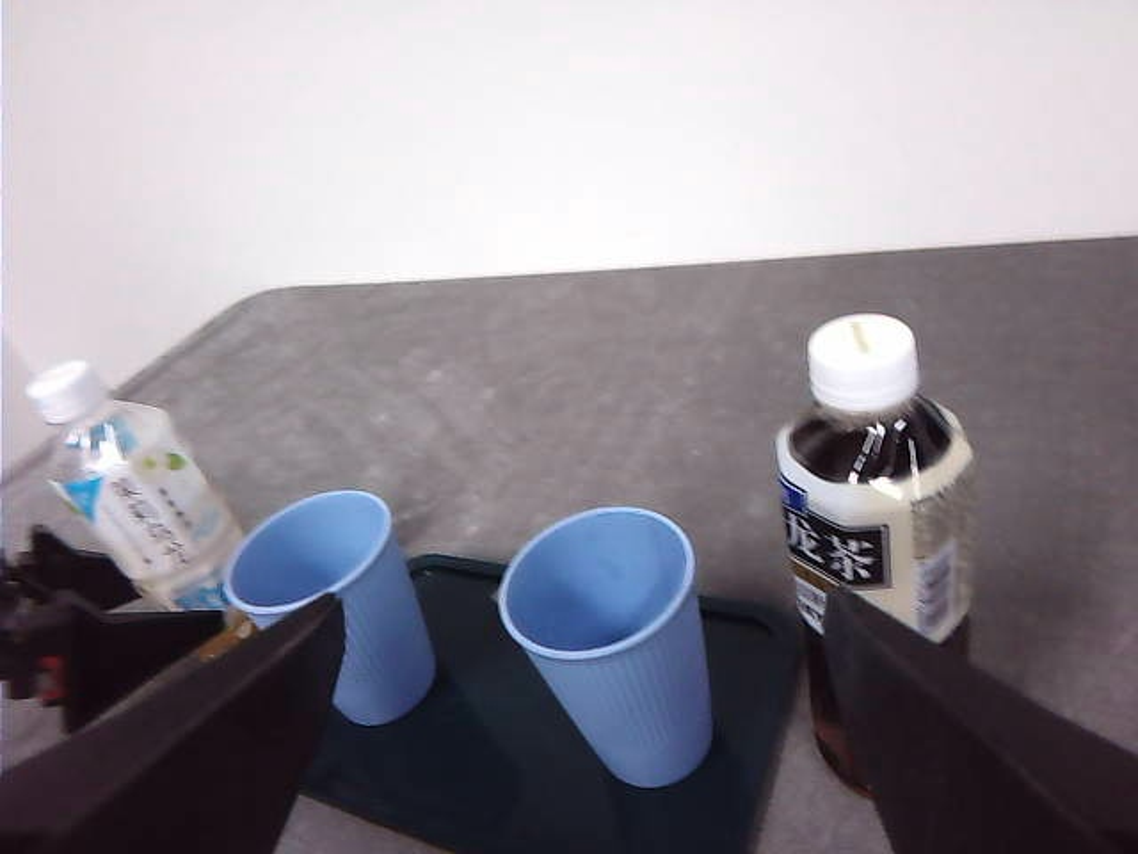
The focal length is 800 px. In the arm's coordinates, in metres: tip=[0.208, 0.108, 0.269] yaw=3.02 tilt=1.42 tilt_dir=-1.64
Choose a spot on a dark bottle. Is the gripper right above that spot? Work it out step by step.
Dark bottle: pixel (872, 554)
Where the gripper would land: below the picture
Error right in the picture ~ 0.063 m
Error up in the picture ~ 0.104 m
Picture right, in the arm's axes = (cos(yaw), sin(yaw)) = (cos(3.02), sin(3.02)) = (-0.993, 0.121)
Picture up, in the arm's axes = (-sin(yaw), cos(yaw)) = (-0.121, -0.993)
Move = error right * picture right + error up * picture up = 0.063 * (-0.993, 0.121) + 0.104 * (-0.121, -0.993) = (-0.075, -0.096) m
Goal = tip + move = (0.208, 0.108) + (-0.075, -0.096) = (0.133, 0.012) m
Distance to move = sqrt((-0.075)**2 + (-0.096)**2) = 0.122 m
Lined up (within 0.02 m)? 0.122 >= 0.02, so no
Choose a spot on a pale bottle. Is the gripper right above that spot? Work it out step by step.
Pale bottle: pixel (134, 500)
Where the gripper would land: below the picture
Error right in the picture ~ -0.270 m
Error up in the picture ~ 0.249 m
Picture right, in the arm's axes = (cos(yaw), sin(yaw)) = (cos(3.02), sin(3.02)) = (-0.993, 0.121)
Picture up, in the arm's axes = (-sin(yaw), cos(yaw)) = (-0.121, -0.993)
Move = error right * picture right + error up * picture up = -0.270 * (-0.993, 0.121) + 0.249 * (-0.121, -0.993) = (0.238, -0.280) m
Goal = tip + move = (0.208, 0.108) + (0.238, -0.280) = (0.446, -0.172) m
Distance to move = sqrt(0.238**2 + (-0.280)**2) = 0.367 m
Lined up (within 0.02 m)? 0.367 >= 0.02, so no
